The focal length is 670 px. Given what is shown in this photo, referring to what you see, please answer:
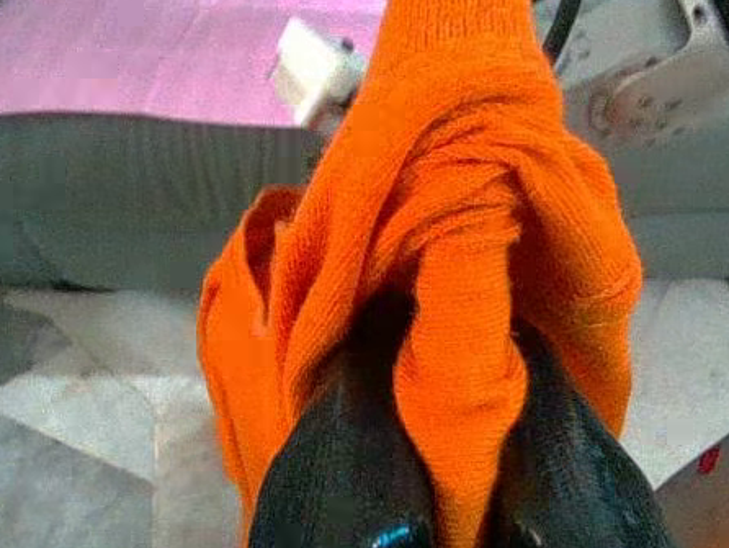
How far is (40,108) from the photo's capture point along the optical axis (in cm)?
73.6

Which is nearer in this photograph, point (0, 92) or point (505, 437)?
point (505, 437)

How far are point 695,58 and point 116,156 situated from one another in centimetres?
69.3

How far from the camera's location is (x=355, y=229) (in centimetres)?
7.2

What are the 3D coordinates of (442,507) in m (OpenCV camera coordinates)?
(0.007, 0.022, 0.061)

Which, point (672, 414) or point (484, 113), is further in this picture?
point (672, 414)

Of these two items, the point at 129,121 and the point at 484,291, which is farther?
the point at 129,121

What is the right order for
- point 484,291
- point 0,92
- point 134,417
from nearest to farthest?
point 484,291 < point 0,92 < point 134,417

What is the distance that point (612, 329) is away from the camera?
0.277 feet

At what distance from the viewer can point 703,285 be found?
1060mm

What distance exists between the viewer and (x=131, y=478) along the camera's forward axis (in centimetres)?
88.3

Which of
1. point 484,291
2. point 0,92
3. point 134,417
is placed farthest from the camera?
point 134,417

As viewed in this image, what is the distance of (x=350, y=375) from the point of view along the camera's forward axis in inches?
2.76

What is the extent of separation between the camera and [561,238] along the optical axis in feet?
0.24

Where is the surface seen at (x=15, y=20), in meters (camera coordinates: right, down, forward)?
(-0.436, -0.317, 0.838)

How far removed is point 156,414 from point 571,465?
0.96 metres

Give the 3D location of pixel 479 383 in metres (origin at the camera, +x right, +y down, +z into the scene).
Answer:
(0.011, 0.010, 0.062)

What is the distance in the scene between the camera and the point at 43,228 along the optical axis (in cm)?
92.2

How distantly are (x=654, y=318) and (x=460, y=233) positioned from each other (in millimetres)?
1057

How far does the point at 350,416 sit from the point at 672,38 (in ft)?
0.81

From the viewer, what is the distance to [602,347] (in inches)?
3.40

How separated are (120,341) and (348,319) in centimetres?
102.7

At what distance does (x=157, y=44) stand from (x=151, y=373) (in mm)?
468
